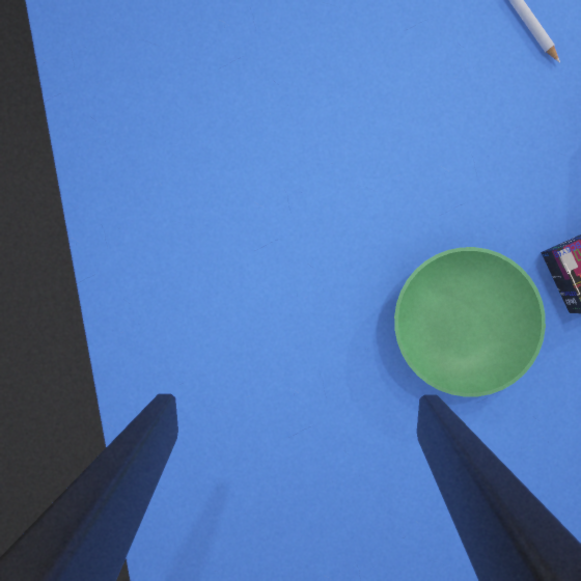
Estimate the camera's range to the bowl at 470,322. ~34.2 centimetres
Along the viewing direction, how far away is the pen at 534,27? ~34.1 centimetres
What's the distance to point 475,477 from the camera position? ~8.3 centimetres
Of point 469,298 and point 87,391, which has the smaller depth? point 469,298
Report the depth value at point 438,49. ~35.0 centimetres
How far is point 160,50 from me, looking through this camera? ~35.5 centimetres
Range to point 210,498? ~34.8 centimetres
